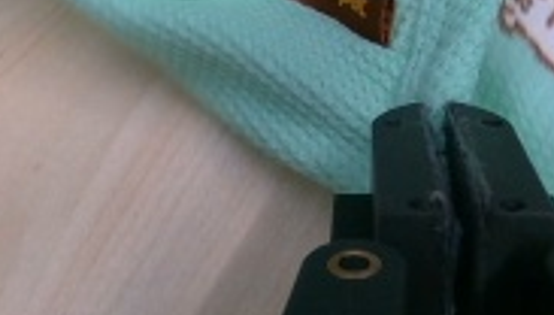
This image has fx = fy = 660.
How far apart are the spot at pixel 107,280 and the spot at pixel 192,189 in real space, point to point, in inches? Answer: 1 in.
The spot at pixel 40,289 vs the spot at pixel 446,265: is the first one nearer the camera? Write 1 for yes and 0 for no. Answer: 0
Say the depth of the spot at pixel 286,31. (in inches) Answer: 5 in.
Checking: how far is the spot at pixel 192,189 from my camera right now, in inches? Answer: 6 in.
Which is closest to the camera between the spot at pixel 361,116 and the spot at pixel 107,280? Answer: The spot at pixel 361,116.
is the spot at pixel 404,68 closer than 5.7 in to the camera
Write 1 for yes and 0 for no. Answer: 1
